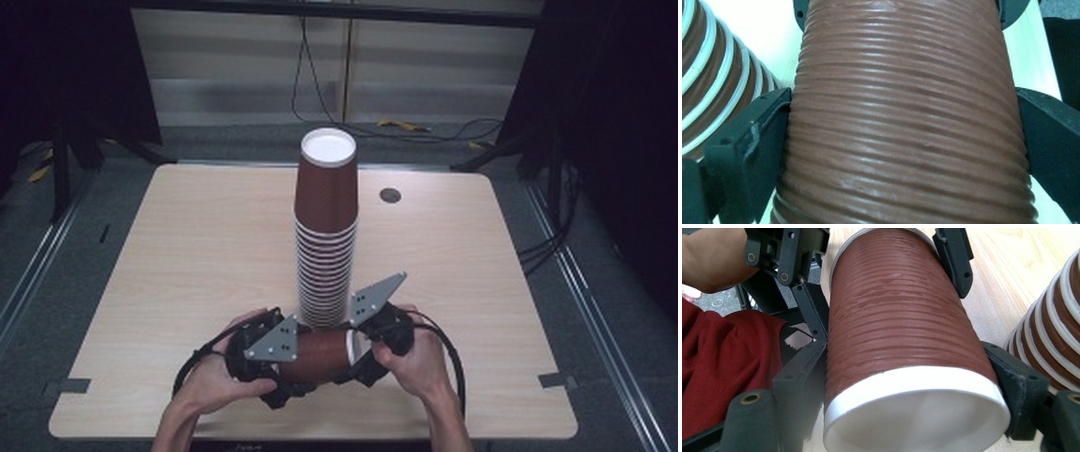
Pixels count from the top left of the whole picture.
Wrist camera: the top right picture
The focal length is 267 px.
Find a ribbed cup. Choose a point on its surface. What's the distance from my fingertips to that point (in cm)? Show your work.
Where the fingertips would meet: at (897, 102), depth ~ 11.4 cm
Ribbed cup: at (908, 89), depth ~ 6.0 cm
Ahead = object depth - fingertip depth = 6.0 - 11.4 = -5.4 cm
Right of the fingertips ~ -0.2 cm
Down from the fingertips ~ -0.6 cm
Total distance = sqrt(ahead**2 + right**2 + down**2) = sqrt((-5.4)**2 + (-0.2)**2 + (-0.6)**2) = 5.4 cm
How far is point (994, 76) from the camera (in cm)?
7.0
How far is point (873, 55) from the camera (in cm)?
6.4
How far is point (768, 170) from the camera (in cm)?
6.9
